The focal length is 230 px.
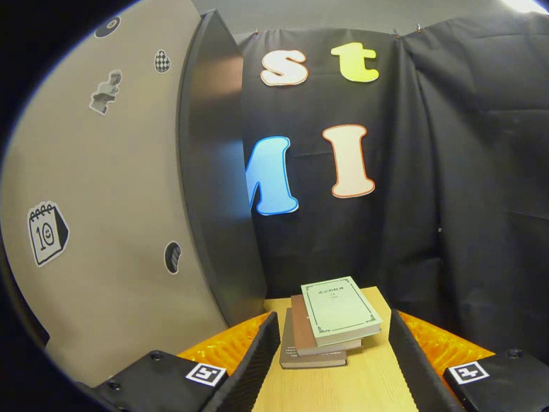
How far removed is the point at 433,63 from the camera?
51.3 centimetres

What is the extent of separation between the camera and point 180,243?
298 mm

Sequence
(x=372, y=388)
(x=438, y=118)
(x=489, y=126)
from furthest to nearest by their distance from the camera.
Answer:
(x=438, y=118) → (x=489, y=126) → (x=372, y=388)

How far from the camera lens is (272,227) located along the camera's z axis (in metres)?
0.744

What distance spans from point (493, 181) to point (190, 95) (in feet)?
2.410

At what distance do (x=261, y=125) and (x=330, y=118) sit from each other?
0.777 feet

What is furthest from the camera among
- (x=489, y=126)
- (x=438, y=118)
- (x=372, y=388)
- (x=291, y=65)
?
(x=291, y=65)

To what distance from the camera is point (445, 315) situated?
51.9cm

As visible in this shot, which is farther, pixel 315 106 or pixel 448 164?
pixel 315 106

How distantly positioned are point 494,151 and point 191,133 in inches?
28.42

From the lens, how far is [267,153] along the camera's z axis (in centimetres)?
71.9

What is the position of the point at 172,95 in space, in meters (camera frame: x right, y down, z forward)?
(-0.164, -0.185, 0.276)

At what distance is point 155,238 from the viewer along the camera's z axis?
245 mm

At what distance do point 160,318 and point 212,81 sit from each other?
43.8 cm

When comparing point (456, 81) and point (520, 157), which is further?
point (456, 81)

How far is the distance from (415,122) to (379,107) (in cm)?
14.7

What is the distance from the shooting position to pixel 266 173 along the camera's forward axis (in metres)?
0.723

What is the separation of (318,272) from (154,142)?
2.273 ft

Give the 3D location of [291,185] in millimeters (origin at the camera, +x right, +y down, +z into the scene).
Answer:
(55, -75, 735)

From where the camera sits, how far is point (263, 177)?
72.3 centimetres

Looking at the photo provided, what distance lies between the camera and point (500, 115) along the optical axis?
33.9cm

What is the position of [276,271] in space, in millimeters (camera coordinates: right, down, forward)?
(2, 255, 756)

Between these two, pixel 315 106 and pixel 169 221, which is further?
pixel 315 106
